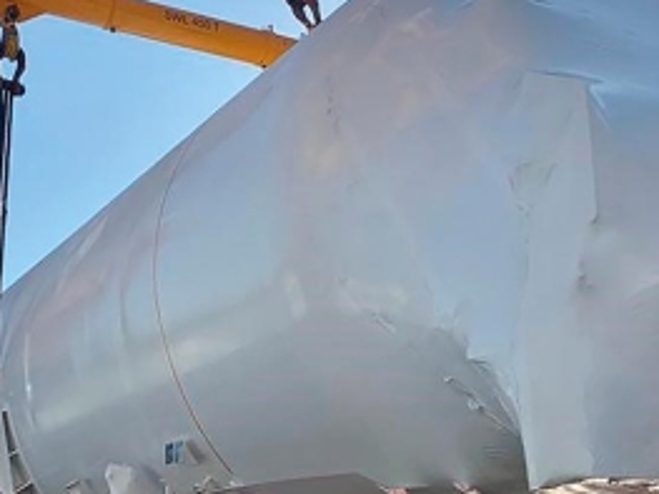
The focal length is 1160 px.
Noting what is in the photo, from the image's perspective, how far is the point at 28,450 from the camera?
8625mm

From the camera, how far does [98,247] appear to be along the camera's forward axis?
796cm

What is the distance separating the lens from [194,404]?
658 centimetres

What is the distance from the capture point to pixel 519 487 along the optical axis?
536cm

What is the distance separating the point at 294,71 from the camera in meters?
6.19

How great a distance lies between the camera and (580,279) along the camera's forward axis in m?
4.34

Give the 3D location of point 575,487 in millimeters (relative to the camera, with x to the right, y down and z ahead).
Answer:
(1023, 1006, 4835)

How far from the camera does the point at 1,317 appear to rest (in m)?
9.72

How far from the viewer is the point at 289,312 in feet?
18.7

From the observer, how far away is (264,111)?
6.29m
